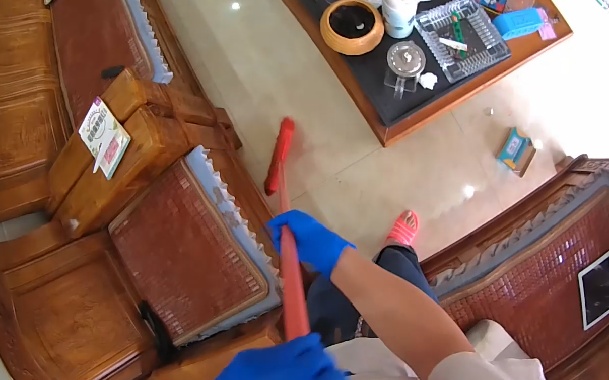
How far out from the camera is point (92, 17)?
3.228 ft

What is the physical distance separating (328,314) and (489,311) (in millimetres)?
482

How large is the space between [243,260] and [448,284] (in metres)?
0.60

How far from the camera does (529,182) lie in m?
1.05

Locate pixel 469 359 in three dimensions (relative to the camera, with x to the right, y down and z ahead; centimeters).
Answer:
(16.4, 16.9, 24.4)

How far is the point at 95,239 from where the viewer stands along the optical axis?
3.218ft

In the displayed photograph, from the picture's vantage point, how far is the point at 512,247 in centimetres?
73.9

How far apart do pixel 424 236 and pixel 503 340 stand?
55.4 cm

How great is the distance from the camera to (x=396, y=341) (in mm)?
343

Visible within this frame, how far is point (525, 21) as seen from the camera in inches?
20.43

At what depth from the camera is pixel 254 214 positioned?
1.14 metres

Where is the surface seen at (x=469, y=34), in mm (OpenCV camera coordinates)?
(383, -367, 584)

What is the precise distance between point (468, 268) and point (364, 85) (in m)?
0.59

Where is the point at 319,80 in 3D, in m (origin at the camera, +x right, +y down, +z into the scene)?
(0.057, -0.442, 1.203)

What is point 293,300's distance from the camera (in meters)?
0.31

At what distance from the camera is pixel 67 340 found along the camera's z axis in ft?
2.33

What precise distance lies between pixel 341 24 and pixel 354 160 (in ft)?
2.13

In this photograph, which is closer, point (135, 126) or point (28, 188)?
point (135, 126)

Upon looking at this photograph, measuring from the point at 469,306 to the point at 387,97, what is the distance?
2.002 feet

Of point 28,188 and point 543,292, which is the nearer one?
point 543,292

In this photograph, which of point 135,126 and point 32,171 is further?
point 32,171
